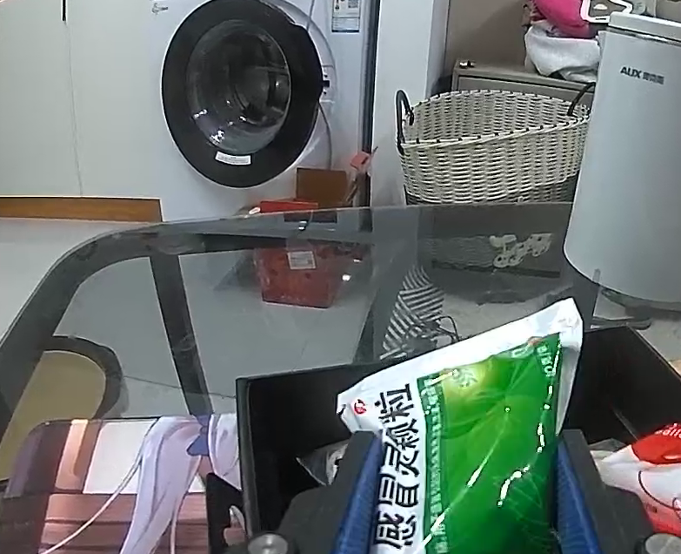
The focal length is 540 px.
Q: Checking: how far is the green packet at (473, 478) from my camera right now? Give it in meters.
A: 0.102
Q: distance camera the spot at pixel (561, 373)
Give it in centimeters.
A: 11.3
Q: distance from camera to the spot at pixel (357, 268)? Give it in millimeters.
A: 456
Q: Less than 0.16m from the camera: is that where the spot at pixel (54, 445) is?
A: no
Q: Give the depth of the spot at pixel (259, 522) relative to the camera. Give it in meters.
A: 0.144
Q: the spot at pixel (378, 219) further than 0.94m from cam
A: no
